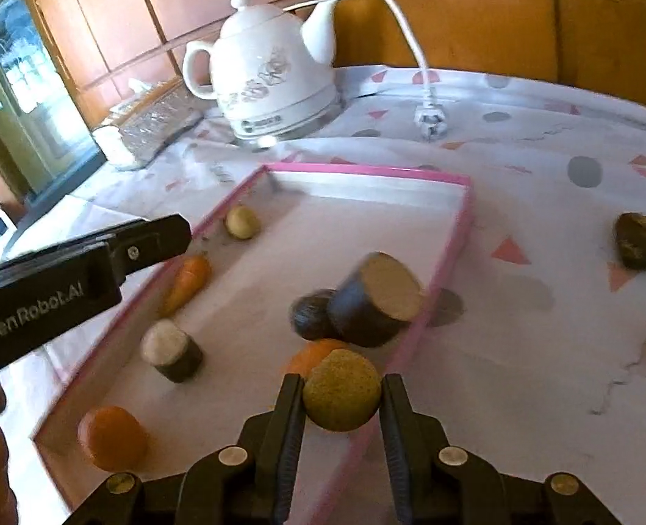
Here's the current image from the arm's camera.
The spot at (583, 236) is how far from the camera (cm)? It's about 21.1 cm away.
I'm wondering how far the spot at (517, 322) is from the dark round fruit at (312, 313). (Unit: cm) It's about 11.1 cm.
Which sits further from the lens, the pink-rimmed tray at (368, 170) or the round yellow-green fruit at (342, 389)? Looks like the pink-rimmed tray.
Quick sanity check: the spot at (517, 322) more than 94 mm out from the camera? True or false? true
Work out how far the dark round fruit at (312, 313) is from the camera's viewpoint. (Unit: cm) It's about 18.1 cm away.
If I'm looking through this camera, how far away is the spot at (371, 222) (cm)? Its depth is about 27.0 cm.
